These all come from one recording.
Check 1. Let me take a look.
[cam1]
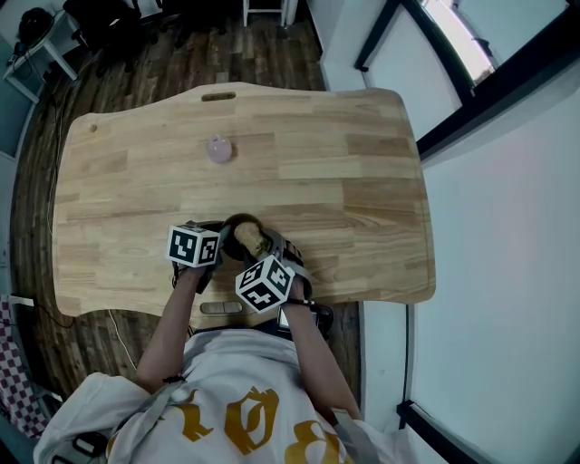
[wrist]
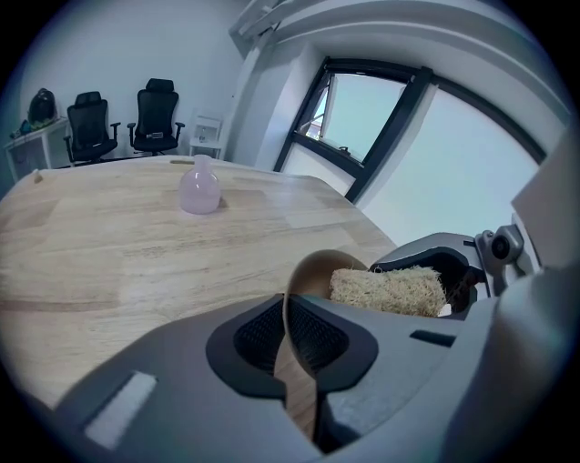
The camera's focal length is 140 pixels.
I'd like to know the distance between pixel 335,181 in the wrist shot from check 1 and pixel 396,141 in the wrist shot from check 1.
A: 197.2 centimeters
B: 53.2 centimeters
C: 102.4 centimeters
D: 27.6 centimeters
B
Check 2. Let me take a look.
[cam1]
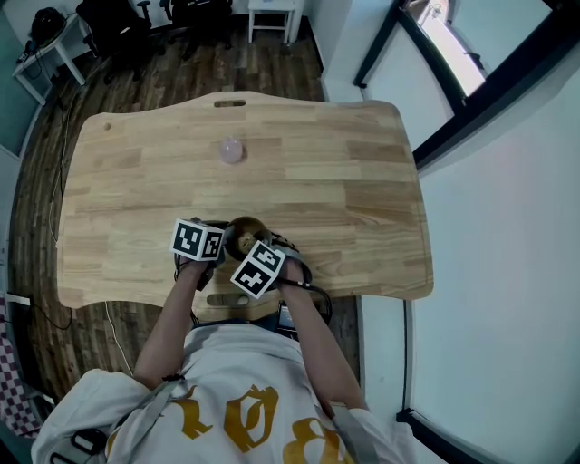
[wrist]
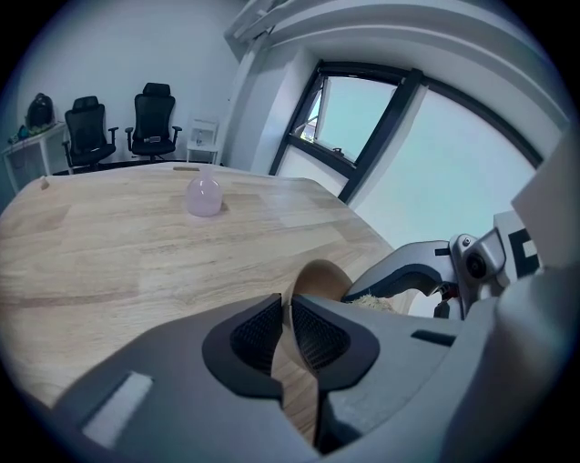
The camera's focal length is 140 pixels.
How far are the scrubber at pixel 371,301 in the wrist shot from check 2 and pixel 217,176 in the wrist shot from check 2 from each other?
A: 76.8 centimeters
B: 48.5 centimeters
B
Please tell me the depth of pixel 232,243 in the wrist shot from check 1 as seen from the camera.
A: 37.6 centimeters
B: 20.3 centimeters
B
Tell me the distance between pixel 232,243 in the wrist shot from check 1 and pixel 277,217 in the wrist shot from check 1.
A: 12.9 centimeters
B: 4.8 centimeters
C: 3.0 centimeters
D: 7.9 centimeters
A
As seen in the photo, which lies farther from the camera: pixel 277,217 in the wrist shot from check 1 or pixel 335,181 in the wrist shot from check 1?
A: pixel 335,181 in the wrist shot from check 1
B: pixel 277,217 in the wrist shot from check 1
A
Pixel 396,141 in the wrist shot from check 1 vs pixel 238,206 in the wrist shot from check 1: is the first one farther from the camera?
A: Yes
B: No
A
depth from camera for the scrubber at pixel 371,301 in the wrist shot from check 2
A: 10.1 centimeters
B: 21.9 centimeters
A
